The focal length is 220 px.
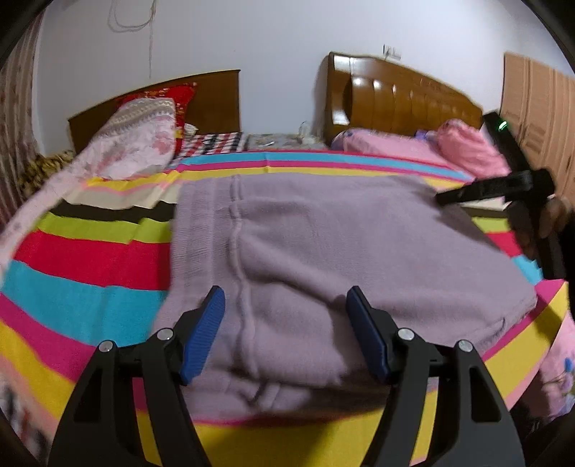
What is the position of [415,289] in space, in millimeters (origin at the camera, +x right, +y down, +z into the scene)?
(82, 33, 122)

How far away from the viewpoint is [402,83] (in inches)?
47.69

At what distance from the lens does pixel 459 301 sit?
0.362 ft

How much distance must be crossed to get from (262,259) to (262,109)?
4.967 ft

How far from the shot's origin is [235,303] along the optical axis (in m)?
0.115

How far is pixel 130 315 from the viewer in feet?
0.476

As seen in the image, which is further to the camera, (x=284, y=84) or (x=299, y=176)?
(x=284, y=84)

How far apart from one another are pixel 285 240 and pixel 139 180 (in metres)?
0.377

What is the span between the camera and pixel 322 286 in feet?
0.394

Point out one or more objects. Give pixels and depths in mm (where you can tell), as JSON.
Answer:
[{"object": "wooden headboard", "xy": [212, 93], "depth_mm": 1182}, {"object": "striped bedspread", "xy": [90, 273]}, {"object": "floral pillow", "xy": [133, 147], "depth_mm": 808}]

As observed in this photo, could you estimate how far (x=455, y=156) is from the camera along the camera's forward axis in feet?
3.097

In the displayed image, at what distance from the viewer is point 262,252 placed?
0.135 m

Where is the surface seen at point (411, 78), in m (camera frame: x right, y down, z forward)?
(0.980, -1.250, 1.205)

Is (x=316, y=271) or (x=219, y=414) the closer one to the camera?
(x=219, y=414)

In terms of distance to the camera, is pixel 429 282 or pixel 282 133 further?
pixel 282 133

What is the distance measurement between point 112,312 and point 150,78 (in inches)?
64.87

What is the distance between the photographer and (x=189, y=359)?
0.065m

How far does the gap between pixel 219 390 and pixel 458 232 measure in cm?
24.1
